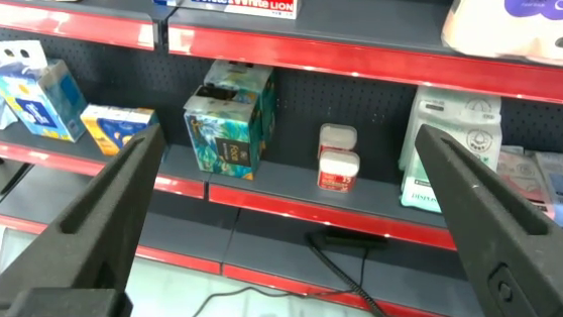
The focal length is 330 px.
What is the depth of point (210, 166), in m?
0.725
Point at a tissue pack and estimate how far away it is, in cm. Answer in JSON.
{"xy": [221, 109], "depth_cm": 62.3}
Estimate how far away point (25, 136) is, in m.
0.811
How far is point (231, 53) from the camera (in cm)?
45.3
